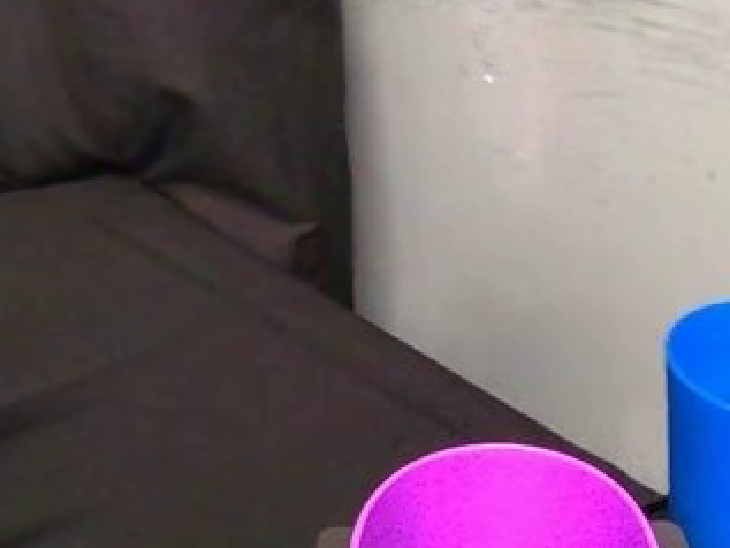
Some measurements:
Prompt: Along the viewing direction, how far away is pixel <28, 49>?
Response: 73.6cm

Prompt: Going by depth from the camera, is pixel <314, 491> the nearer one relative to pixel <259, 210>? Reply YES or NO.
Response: YES

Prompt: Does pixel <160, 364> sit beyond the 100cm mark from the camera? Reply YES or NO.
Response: NO

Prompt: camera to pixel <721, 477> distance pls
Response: 20.9cm

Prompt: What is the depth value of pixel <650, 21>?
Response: 66.1cm

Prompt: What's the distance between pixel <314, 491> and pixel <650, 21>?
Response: 43.4cm

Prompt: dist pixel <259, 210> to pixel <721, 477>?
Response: 67.5cm

